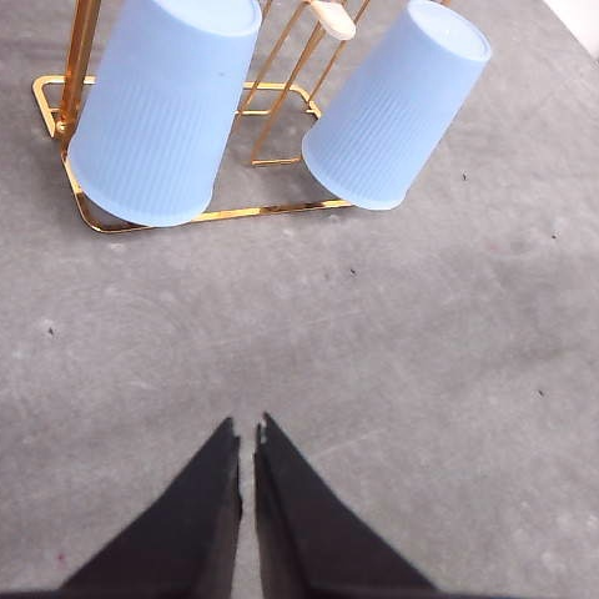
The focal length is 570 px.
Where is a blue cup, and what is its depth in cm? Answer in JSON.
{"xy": [373, 140], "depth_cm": 36.5}
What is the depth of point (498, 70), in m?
0.68
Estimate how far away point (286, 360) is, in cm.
35.0
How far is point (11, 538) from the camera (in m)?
0.25
